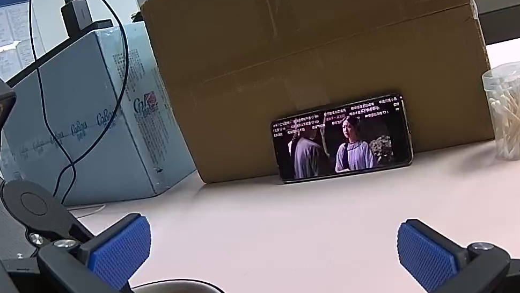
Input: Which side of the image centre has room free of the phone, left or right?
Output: Left
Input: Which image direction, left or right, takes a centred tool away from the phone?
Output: Left
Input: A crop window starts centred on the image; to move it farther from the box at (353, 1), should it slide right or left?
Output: Left
